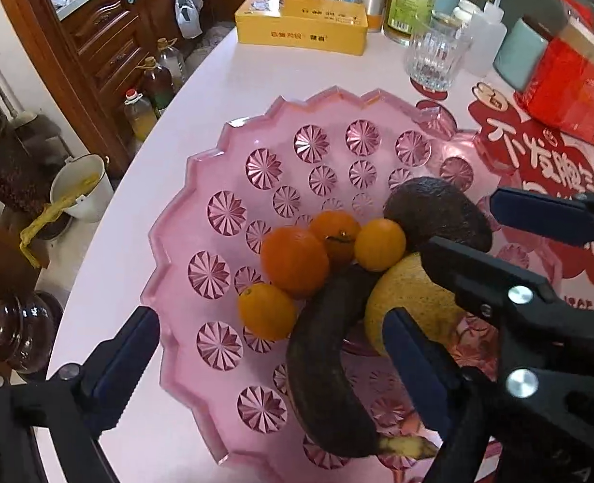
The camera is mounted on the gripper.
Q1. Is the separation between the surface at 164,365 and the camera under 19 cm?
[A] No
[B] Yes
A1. B

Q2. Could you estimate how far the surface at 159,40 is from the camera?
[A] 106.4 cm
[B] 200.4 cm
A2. A

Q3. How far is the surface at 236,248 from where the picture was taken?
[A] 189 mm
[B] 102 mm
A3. A

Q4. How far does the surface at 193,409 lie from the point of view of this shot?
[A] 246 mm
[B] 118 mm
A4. B

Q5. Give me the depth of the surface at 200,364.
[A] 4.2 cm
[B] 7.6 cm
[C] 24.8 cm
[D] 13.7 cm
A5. D

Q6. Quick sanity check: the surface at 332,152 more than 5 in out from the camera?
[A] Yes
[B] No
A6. A

